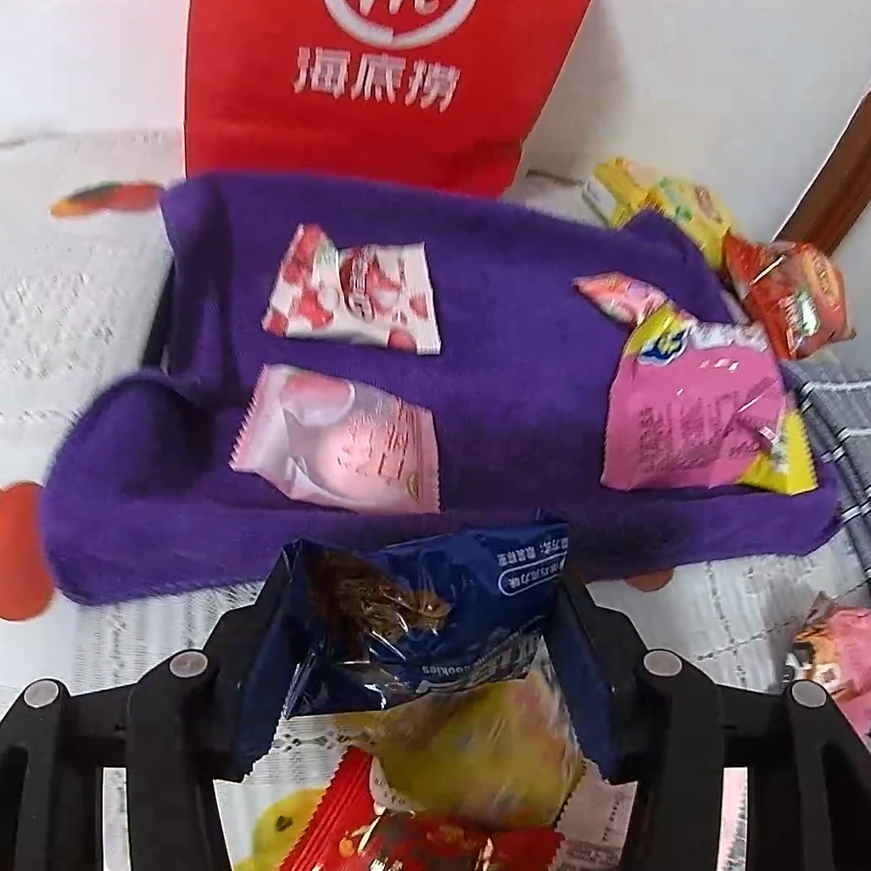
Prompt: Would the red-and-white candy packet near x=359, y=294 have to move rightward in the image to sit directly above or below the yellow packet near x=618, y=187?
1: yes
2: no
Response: 1

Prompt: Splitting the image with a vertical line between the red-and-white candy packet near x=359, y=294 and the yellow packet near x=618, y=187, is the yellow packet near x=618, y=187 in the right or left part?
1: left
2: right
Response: 2

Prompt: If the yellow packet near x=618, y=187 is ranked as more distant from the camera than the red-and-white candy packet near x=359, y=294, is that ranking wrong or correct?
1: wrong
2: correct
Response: 2

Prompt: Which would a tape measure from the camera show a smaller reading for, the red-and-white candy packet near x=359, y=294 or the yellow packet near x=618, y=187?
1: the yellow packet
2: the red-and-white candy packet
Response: 2

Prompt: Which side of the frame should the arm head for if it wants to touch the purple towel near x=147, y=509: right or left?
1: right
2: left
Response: 2

